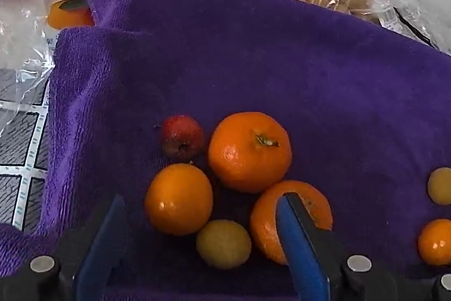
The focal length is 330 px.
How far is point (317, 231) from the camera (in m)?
0.09
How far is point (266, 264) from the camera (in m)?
0.15
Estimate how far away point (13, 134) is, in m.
0.17
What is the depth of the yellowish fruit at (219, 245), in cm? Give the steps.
Real size ~ 2.6 cm
Edge pixels: (195, 245), (252, 245)
Apparent size = 252 - 195 = 57 px
Depth = focal length * real size / apparent size = 330 * 2.6 / 57 = 15.1 cm
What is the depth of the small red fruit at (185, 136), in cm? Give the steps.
Real size ~ 2.3 cm
Edge pixels: (161, 136), (204, 136)
Apparent size = 204 - 161 = 43 px
Depth = focal length * real size / apparent size = 330 * 2.3 / 43 = 17.7 cm
